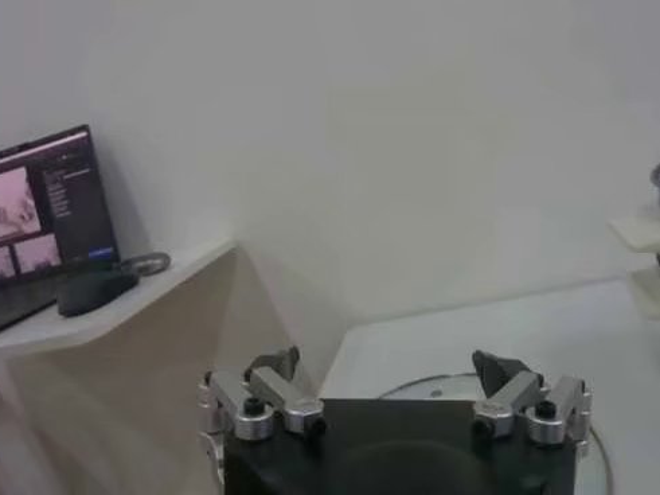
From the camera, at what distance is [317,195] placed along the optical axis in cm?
74.0

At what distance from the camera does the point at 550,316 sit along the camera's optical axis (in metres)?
0.598

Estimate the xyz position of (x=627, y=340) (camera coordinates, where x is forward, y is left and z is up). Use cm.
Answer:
(49.6, -35.5, -11.1)

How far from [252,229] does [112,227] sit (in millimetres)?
253

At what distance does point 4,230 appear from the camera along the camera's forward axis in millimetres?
882

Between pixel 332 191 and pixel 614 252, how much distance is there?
0.448 meters

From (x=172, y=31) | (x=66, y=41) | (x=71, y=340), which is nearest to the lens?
(x=71, y=340)

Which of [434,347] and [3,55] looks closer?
[434,347]

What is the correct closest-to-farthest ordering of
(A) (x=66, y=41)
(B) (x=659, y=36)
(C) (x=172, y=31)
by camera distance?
(B) (x=659, y=36), (C) (x=172, y=31), (A) (x=66, y=41)

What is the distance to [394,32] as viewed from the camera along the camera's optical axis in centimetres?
64.6

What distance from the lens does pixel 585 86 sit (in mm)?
594

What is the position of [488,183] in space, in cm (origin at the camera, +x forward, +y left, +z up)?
(66.1, -24.3, 9.7)

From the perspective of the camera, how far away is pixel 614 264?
0.638 m

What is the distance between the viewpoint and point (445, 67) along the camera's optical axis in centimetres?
63.8

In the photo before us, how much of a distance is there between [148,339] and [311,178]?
478mm

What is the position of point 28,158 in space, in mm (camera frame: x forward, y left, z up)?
(856, 546, 162)

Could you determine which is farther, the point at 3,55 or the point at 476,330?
the point at 3,55

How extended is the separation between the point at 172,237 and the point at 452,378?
0.562 m

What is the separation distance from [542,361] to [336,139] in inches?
17.32

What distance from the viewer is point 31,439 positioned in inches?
42.45

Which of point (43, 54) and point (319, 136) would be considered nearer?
point (319, 136)

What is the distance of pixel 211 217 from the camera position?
2.639ft

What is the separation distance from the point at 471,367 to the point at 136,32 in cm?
73.9
